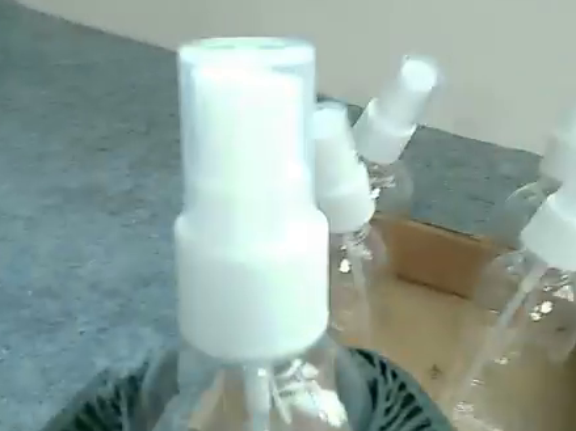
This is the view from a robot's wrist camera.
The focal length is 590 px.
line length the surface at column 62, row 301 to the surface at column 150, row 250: 0.058 m
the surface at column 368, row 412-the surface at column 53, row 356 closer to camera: The surface at column 368, row 412
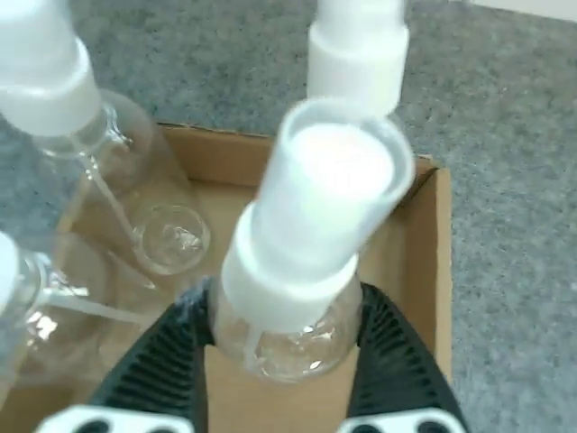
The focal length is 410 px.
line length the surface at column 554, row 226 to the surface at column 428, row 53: 0.123 m
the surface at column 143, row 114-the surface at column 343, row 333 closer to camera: The surface at column 343, row 333
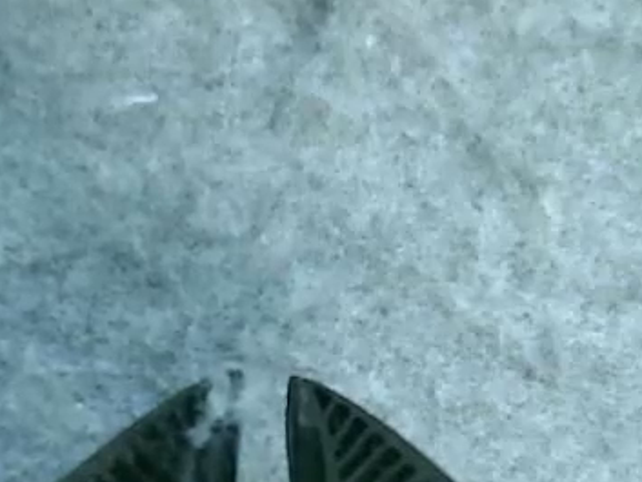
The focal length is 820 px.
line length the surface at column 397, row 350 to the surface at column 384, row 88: 0.044 m
